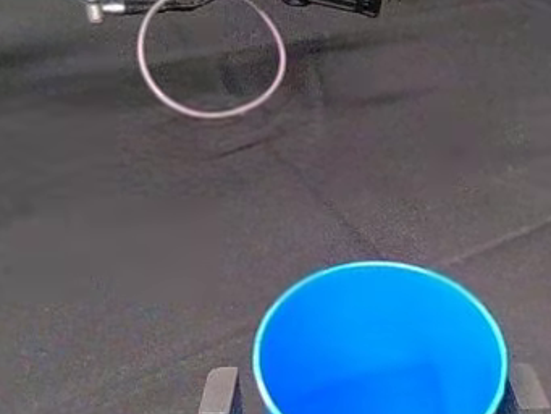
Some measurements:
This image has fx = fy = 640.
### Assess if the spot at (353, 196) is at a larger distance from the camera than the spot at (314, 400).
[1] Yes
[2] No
[1]

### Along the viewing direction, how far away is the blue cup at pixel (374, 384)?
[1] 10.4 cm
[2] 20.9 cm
[2]

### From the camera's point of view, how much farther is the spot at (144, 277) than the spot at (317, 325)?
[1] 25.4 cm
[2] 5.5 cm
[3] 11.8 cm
[3]

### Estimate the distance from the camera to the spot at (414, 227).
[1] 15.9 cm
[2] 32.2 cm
[2]

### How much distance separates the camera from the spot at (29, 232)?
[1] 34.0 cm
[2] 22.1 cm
[1]

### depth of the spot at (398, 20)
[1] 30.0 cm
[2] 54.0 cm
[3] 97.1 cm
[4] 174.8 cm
[2]

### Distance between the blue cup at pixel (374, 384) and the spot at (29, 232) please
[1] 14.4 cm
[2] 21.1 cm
[2]

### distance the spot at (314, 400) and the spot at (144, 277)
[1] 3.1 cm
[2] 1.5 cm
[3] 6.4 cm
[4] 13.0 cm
[4]

